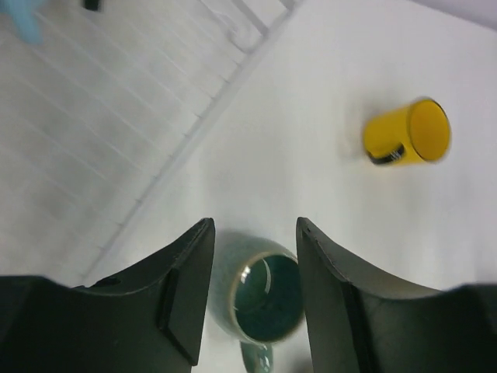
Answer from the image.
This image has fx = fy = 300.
The side offset from the fingertips to the yellow cup seen at <408, 144> works out to 199 mm to the right.
For the fingers to line up with the grey-blue cup seen at <256, 302>, the hand should shift 4 mm to the right.
